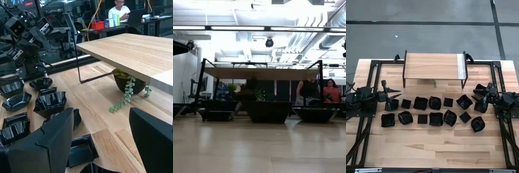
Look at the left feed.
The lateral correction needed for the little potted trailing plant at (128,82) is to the right.
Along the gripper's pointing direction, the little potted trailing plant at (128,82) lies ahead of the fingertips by 29.3 cm.
